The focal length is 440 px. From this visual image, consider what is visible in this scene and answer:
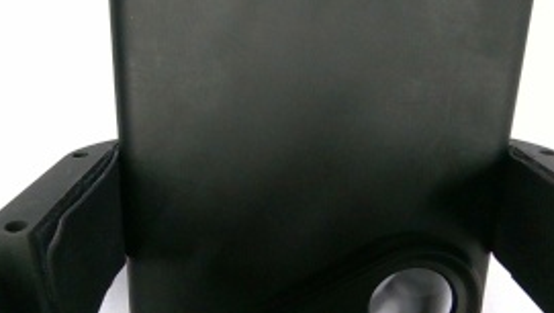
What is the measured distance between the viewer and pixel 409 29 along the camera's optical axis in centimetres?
7.9

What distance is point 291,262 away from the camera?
8.8 cm

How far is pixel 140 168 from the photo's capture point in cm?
8.3

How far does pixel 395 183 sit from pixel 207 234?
0.123ft

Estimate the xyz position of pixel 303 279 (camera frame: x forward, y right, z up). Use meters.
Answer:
(0.089, 0.005, -0.025)

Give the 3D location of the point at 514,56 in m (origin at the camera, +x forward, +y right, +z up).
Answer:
(0.080, 0.043, 0.018)

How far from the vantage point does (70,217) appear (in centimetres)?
6.9

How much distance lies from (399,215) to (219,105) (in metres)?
0.041

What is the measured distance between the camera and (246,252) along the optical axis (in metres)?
0.086

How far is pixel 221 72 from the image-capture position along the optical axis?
0.258 ft

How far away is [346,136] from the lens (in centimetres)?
8.3

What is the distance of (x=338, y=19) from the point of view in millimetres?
78

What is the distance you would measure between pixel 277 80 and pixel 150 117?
24 millimetres

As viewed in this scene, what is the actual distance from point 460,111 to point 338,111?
23 millimetres

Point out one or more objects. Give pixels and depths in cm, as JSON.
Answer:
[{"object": "case", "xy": [317, 103], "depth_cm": 8.1}]
